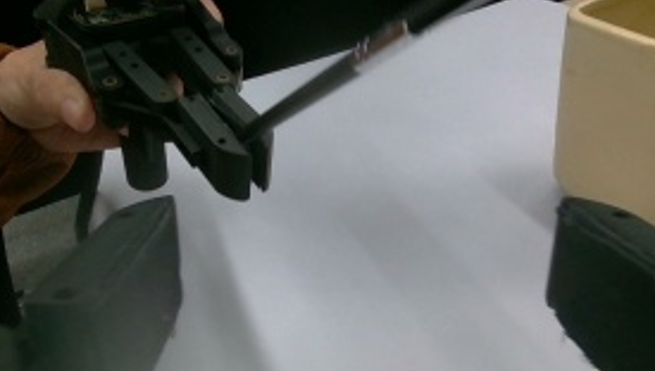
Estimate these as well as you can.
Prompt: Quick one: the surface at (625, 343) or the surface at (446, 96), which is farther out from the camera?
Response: The surface at (446, 96)

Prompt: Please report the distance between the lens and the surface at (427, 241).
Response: 30.1 centimetres

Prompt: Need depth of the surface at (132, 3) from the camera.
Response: 23.1 centimetres

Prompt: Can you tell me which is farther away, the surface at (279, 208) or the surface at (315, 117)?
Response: The surface at (315, 117)

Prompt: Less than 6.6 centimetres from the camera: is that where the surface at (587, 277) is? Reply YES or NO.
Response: NO

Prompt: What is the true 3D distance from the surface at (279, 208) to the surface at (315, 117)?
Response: 12.3 centimetres

